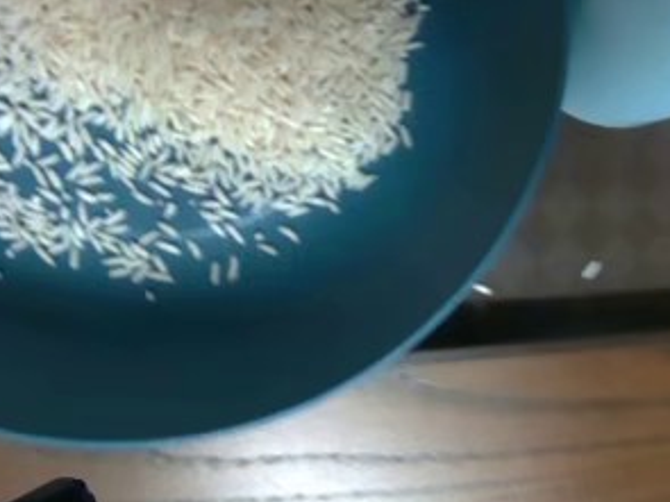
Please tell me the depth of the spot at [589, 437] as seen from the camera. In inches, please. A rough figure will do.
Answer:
About 9 inches
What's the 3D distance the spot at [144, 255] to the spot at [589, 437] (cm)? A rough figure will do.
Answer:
About 15 centimetres
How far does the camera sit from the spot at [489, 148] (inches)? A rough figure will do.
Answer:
About 7 inches
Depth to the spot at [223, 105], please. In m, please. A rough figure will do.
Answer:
About 0.21 metres
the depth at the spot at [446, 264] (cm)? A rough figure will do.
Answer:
About 18 centimetres
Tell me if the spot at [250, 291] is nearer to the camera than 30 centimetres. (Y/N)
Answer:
Y
